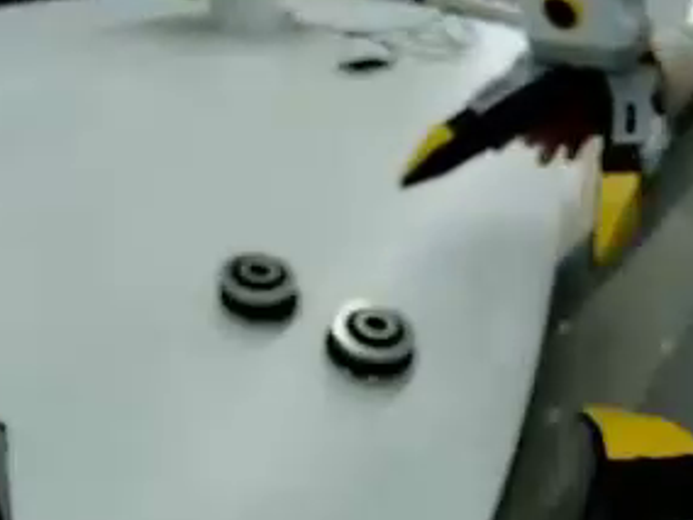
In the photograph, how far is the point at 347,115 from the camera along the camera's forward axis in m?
0.56

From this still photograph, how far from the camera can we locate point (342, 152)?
0.47 meters

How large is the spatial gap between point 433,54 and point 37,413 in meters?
0.95

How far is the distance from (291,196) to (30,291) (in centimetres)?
20.3

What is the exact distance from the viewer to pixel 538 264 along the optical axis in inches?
14.53

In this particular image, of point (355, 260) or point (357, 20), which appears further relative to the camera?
point (357, 20)

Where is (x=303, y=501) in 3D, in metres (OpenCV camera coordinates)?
(-0.014, 0.095, 0.188)

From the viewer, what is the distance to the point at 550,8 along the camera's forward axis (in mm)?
272

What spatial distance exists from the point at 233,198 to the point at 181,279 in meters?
0.10

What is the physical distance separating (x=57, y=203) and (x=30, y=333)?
0.421 ft

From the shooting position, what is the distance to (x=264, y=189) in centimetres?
38.9

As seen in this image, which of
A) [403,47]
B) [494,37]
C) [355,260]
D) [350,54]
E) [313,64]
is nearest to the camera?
[355,260]

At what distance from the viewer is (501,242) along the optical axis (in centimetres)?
38.4

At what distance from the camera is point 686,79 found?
12.23 inches

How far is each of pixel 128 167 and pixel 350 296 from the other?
0.21 meters

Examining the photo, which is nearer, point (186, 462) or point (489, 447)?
point (186, 462)

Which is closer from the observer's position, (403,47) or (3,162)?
(3,162)

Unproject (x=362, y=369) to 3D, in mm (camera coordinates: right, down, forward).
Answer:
(8, 52, 244)

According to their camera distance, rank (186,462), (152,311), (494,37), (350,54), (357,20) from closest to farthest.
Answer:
1. (186,462)
2. (152,311)
3. (350,54)
4. (357,20)
5. (494,37)

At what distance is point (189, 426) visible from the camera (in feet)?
0.68

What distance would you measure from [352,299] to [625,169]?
201mm

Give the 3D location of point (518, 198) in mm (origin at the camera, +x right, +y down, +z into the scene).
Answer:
(159, -52, 459)

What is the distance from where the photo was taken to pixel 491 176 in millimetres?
487
